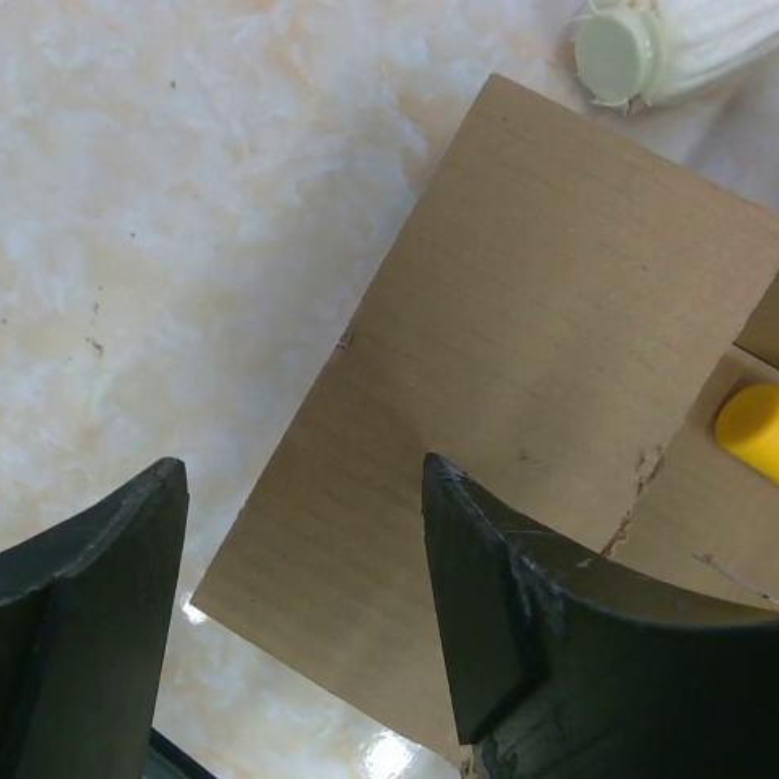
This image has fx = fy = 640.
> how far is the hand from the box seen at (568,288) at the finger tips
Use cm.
8.2
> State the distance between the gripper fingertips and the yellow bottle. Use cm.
17.9
